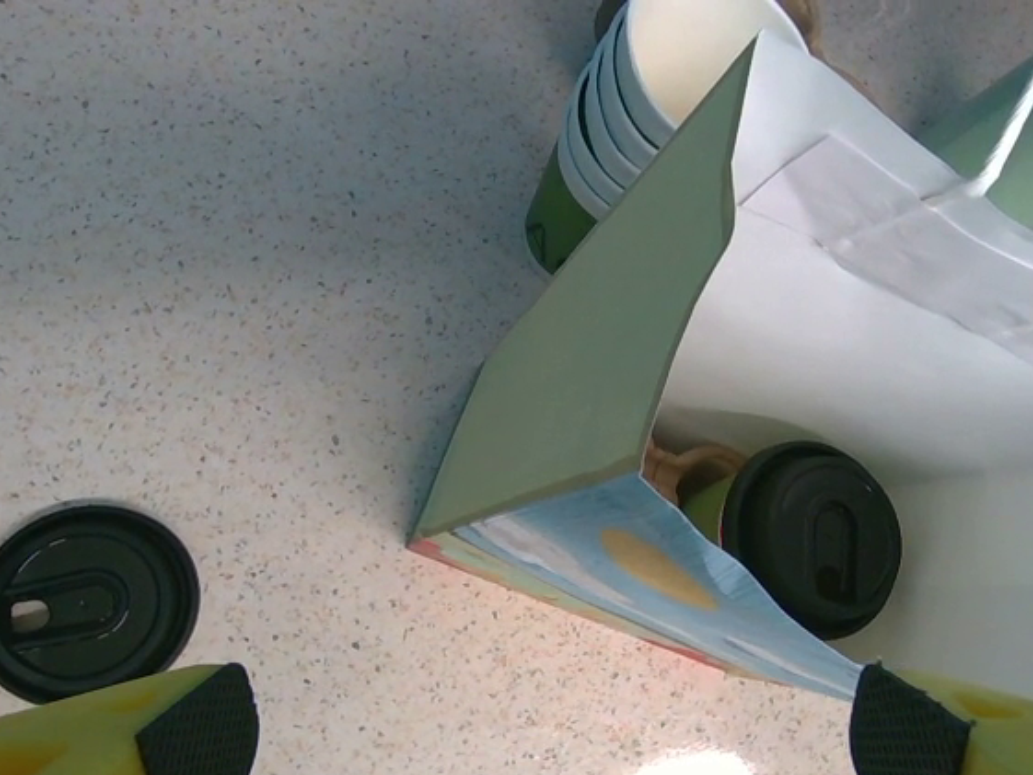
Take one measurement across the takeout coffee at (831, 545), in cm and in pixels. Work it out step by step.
True size: about 8.5 cm
Edge pixels: (744, 462), (888, 599)
Size in the image = sqrt((888 - 744)^2 + (599 - 462)^2) = 199 px
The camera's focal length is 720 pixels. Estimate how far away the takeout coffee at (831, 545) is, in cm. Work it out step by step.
Depth = focal length * true size / size in the image = 720 * 8.5 / 199 = 30.8 cm
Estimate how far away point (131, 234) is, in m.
0.362
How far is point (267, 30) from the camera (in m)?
0.407
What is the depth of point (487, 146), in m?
0.437
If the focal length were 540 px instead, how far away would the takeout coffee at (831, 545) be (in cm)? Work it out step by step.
Depth = focal length * true size / size in the image = 540 * 8.5 / 199 = 23.1 cm
